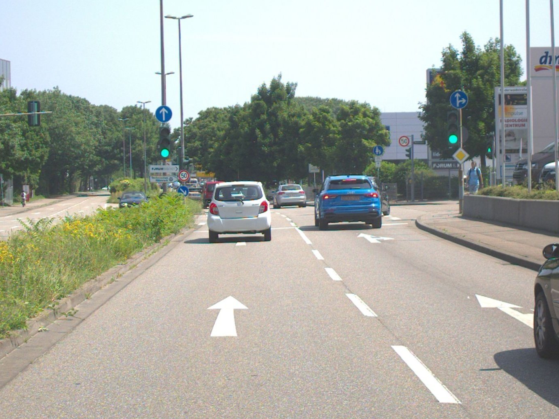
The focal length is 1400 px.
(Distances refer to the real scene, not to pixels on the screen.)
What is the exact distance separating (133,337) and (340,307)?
395 cm

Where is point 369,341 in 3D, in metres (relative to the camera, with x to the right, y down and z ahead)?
(0.86, 1.26, 13.42)

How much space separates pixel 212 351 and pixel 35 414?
141 inches

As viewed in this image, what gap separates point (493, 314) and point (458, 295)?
8.88ft

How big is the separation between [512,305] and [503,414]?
7984 mm

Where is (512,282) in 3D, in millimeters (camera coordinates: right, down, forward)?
(3498, 1088, 21067)

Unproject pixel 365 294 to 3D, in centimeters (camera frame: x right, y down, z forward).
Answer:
(115, 112, 1871)

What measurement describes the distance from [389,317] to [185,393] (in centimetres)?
587

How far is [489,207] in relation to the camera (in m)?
43.0

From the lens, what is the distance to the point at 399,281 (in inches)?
843

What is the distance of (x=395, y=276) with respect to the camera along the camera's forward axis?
74.0 ft

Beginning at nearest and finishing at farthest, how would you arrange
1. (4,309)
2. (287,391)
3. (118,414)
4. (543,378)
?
(118,414)
(287,391)
(543,378)
(4,309)

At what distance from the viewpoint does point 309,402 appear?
9746 millimetres

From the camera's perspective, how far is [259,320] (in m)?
15.4

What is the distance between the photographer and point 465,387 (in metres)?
10.5

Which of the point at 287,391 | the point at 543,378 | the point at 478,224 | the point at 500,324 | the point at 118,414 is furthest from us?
the point at 478,224

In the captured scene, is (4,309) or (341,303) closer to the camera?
(4,309)

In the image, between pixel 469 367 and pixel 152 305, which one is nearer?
pixel 469 367

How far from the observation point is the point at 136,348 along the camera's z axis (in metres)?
12.9

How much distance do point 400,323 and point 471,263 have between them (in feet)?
35.8

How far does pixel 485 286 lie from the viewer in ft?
66.4

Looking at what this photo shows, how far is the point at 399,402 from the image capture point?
9.73m
